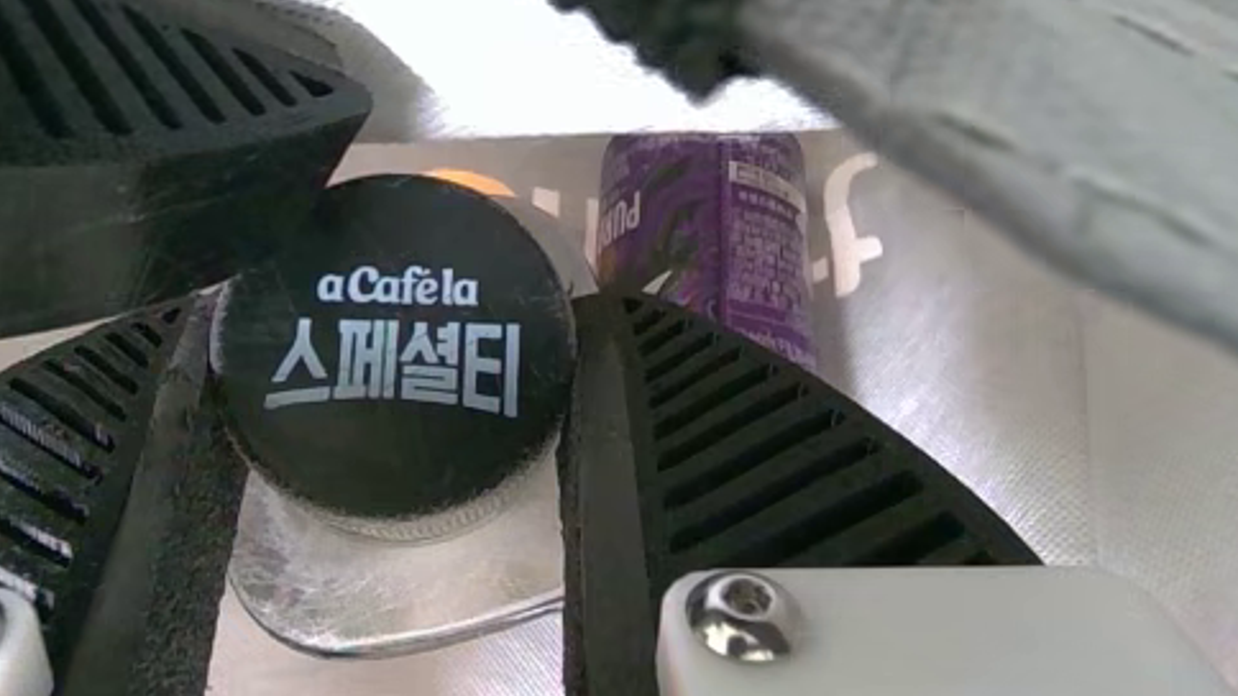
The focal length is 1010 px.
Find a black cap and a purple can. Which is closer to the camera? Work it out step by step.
Black cap: at (397, 354), depth ≈ 10.3 cm
Purple can: at (704, 213), depth ≈ 24.2 cm
Compare the depths: 10.3 < 24.2
Answer: black cap
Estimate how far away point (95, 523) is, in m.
0.081
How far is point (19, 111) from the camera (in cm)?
7.5
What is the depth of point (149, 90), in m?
0.084
